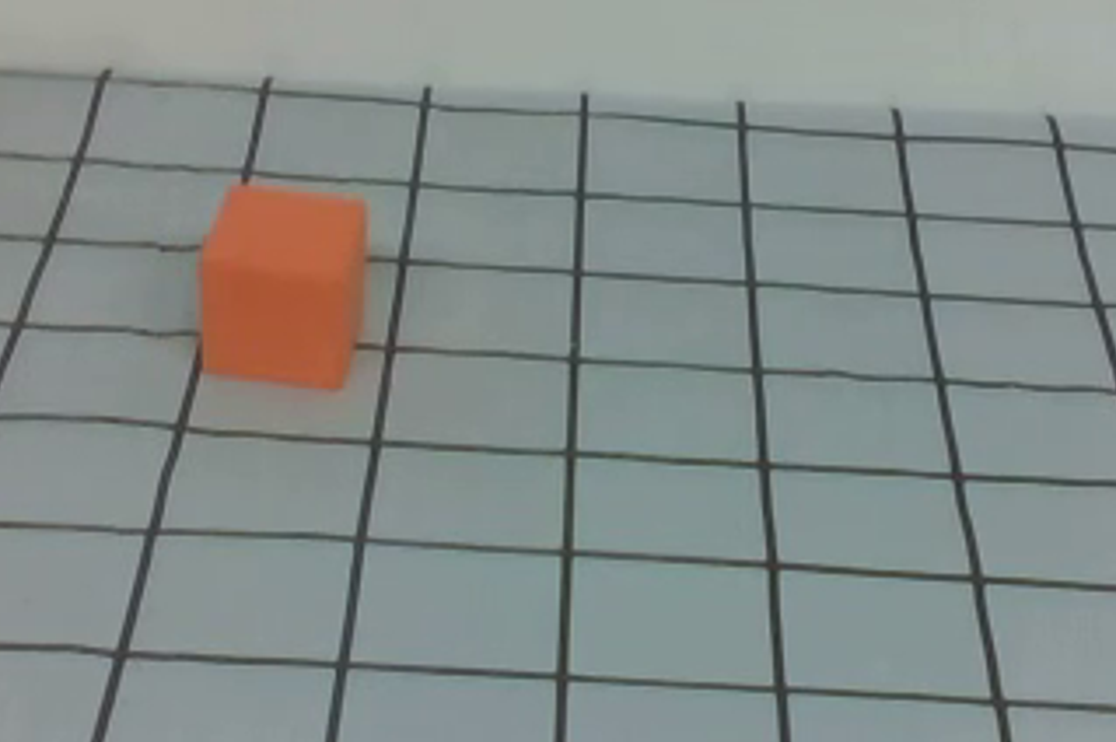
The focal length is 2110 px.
What does the orange cube measure across? No need to be exact.
0.04 meters.
